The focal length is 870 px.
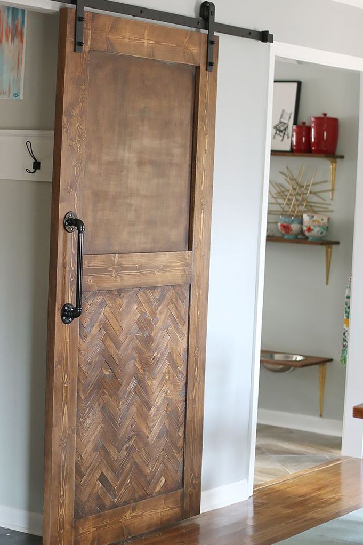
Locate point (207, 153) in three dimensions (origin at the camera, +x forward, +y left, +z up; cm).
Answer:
(399, -12, 55)

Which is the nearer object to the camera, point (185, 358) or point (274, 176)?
point (185, 358)

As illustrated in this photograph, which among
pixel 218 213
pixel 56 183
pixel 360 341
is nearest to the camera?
pixel 56 183

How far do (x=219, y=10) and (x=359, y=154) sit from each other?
5.35 feet

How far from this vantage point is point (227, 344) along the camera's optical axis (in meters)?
4.27

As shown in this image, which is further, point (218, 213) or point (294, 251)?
point (294, 251)

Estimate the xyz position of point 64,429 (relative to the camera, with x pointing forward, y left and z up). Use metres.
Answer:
(3.49, 0.47, -0.63)

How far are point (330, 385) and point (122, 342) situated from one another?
2570 millimetres

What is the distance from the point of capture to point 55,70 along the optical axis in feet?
12.0

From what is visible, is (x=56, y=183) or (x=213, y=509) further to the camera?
(x=213, y=509)

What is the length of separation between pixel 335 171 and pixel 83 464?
3.04 m

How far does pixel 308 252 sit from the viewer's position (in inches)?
237

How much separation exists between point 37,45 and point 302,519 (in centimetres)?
248

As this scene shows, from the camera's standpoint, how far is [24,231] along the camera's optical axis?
371 centimetres

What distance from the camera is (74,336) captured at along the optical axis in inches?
138

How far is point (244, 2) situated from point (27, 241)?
160cm

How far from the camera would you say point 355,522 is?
13.3ft

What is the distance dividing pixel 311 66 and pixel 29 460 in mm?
3450

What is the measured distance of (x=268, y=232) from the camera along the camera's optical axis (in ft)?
20.1

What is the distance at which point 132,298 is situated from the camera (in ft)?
12.3

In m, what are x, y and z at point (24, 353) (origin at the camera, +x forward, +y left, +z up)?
(3.73, 0.68, -0.35)

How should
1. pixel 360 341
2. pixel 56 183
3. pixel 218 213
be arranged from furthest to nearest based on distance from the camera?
pixel 360 341
pixel 218 213
pixel 56 183

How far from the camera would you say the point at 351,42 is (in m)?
4.94
